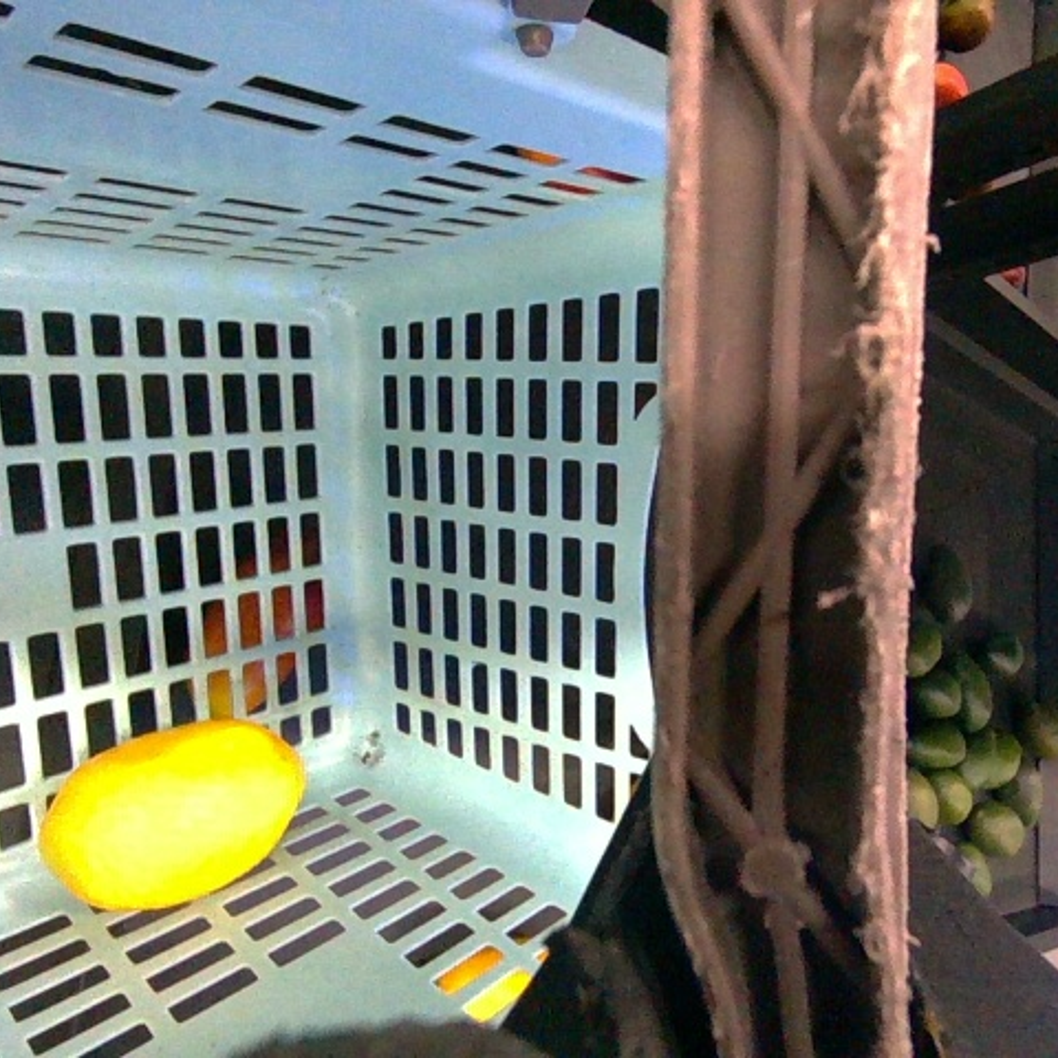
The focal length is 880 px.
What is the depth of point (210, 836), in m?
0.30
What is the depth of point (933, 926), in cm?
8.0
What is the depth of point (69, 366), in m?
0.29
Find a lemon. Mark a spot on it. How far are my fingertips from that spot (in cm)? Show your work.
Where the fingertips would meet: at (732, 724), depth ≈ 10.2 cm
Lemon: at (173, 810), depth ≈ 29.1 cm
Forward = object depth - fingertip depth = 29.1 - 10.2 = 18.9 cm
Right of the fingertips ≈ -17.0 cm
Down from the fingertips ≈ 6.9 cm
Distance = √(forward² + right² + down²) = √(18.9² + (-17.0)² + 6.9²) = 26.3 cm
